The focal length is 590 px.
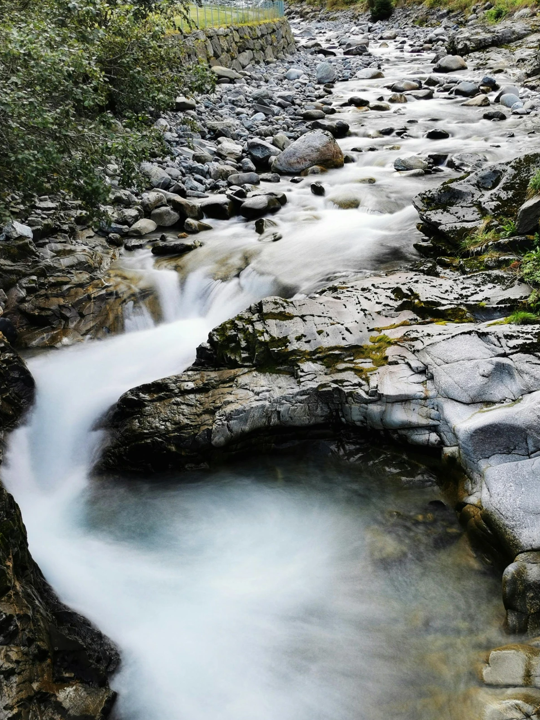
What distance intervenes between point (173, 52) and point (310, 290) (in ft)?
24.3

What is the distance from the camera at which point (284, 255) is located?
1158 cm

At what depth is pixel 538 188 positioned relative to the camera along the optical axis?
9769mm

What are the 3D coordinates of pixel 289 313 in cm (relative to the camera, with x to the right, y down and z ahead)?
(29, -67, 874)

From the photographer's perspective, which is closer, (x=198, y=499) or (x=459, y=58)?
(x=198, y=499)

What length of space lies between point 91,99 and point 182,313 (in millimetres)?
3530

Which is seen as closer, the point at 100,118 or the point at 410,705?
the point at 410,705

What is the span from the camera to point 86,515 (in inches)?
283

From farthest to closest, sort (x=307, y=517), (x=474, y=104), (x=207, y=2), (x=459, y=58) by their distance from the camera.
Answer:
1. (x=207, y=2)
2. (x=459, y=58)
3. (x=474, y=104)
4. (x=307, y=517)

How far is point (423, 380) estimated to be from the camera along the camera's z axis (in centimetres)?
735

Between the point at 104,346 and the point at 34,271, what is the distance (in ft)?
6.65

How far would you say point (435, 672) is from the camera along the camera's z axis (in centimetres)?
501

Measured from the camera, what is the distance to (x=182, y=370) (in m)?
9.15

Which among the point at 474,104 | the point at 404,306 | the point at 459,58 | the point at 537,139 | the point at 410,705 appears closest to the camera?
the point at 410,705

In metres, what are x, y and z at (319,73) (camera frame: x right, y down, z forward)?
(2.32, -13.15, 28.39)

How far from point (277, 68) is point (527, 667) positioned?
32990mm

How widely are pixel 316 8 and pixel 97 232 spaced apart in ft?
186

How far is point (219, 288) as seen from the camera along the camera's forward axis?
1084cm

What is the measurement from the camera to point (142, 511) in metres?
7.20

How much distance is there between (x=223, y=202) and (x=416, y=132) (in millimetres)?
8983

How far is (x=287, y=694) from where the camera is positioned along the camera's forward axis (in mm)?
5060

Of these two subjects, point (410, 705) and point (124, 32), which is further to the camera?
point (124, 32)

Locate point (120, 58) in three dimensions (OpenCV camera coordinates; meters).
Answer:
(-3.02, -6.10, 12.72)
